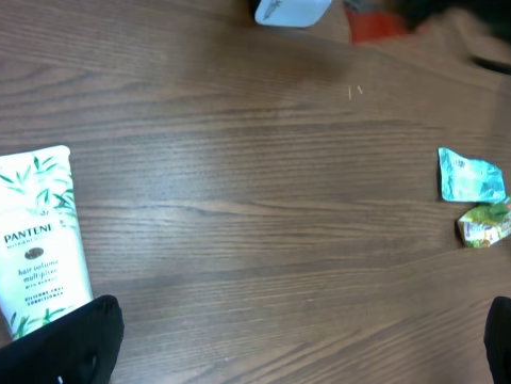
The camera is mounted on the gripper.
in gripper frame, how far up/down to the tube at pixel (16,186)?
4.0 cm down
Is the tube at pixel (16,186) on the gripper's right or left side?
Left
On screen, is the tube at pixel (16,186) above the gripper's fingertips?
Yes
